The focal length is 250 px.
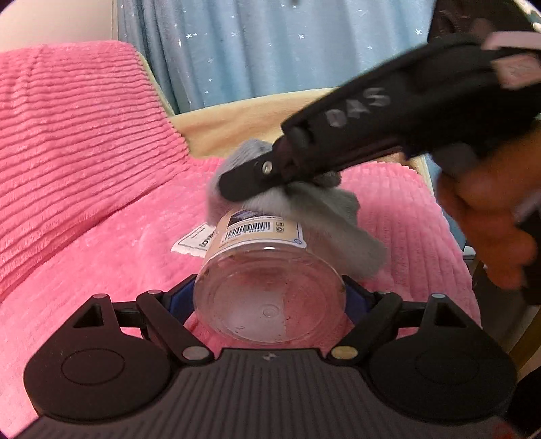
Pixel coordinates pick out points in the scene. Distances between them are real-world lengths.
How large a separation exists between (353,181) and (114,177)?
44.1 cm

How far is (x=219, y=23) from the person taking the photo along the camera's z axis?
0.61 metres

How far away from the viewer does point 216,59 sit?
677 millimetres

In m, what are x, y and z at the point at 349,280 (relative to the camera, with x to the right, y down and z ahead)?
(0.038, 0.030, 0.113)

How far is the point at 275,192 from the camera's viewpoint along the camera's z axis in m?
0.12

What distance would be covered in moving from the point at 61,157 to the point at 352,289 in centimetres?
45.7

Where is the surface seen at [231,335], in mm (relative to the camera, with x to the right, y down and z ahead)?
(-20, 58, 114)

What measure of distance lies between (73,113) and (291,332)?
1.665 ft

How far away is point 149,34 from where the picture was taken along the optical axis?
576 mm

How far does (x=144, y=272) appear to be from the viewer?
0.23 meters

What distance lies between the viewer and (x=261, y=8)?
20.45 inches

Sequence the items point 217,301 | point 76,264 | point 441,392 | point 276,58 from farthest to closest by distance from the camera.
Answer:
point 276,58, point 76,264, point 217,301, point 441,392

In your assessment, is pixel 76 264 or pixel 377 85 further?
pixel 76 264

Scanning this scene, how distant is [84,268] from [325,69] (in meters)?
0.69

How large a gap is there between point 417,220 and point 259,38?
0.64m

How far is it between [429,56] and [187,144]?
26.01 inches

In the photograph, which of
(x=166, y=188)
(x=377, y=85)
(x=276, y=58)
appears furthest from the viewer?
(x=276, y=58)

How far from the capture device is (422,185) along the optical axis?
375 mm

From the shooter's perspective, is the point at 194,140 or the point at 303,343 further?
the point at 194,140

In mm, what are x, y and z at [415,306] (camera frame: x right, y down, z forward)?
(58, 35, 83)

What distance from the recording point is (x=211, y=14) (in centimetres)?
59.0

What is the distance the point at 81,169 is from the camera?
339 millimetres

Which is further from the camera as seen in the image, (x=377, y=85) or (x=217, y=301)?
(x=217, y=301)
